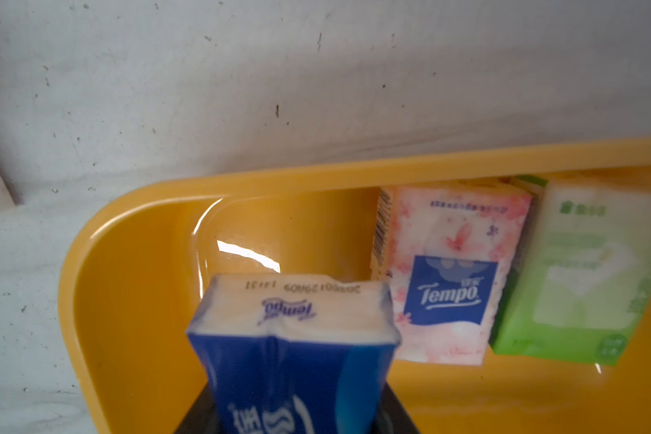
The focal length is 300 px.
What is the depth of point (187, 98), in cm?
13.4
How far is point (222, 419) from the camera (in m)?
0.069
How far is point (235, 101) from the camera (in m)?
0.133
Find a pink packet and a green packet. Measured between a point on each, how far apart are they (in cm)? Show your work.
Pink packet: pixel (454, 276), depth: about 11.7 cm
Green packet: pixel (587, 267), depth: about 11.2 cm
Gap in the image plane: about 4.8 cm
Depth gap = 11.7 - 11.2 = 0.5 cm
Distance = sqrt(gap in the image plane^2 + depth gap^2) = sqrt(4.8^2 + 0.5^2) = 4.8 cm
